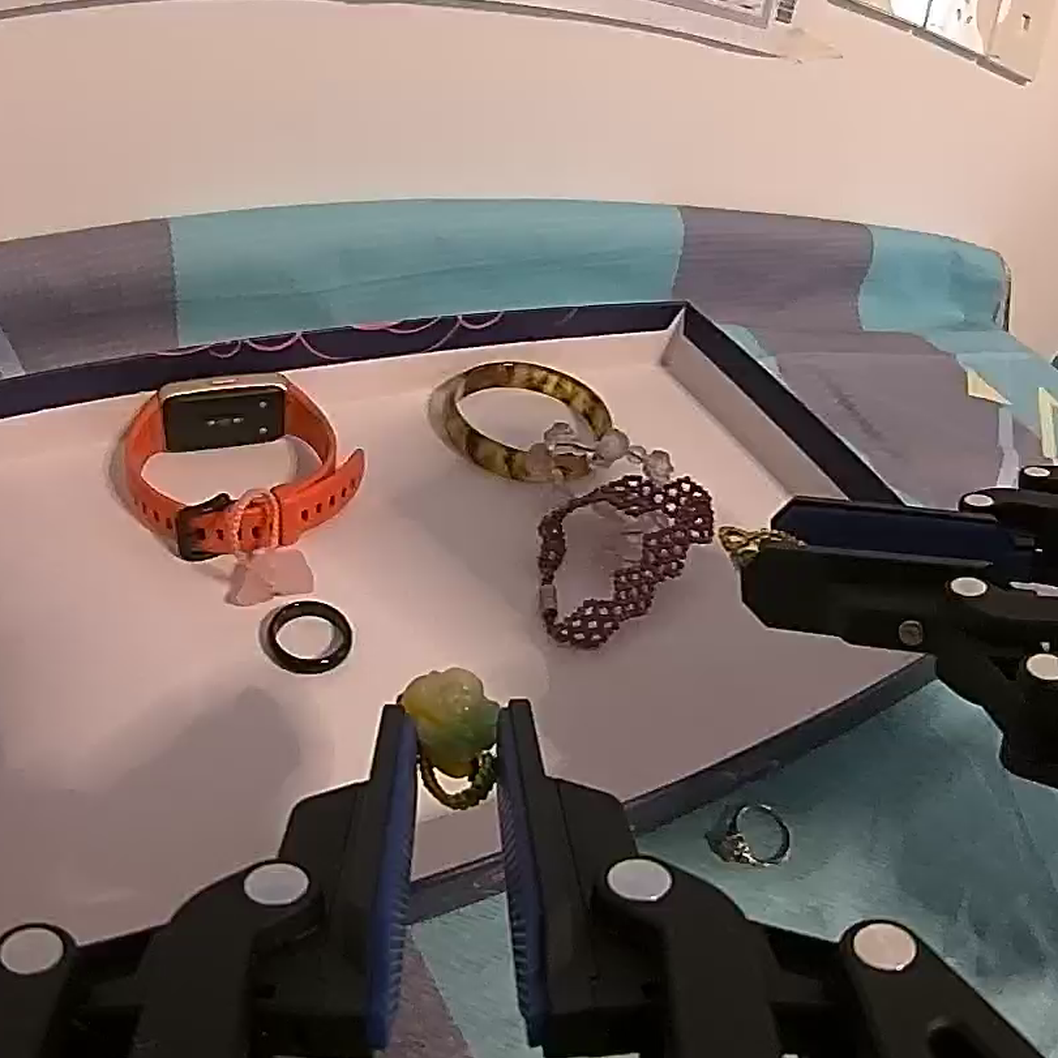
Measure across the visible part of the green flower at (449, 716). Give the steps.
Real size ≈ 1.6 cm
Edges: (420, 676), (479, 756)
Size in pixels = √((479 − 420)² + (756 − 676)²) = 99 px
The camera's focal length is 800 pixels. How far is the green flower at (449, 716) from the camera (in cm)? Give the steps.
Distance = focal length × real size / size in pixels = 800 × 1.6 / 99 = 12.9 cm
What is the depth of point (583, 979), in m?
0.069
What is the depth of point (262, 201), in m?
0.312
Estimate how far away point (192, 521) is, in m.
0.212
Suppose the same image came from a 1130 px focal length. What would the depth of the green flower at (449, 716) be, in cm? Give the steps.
Distance = focal length × real size / size in pixels = 1130 × 1.6 / 99 = 18.3 cm
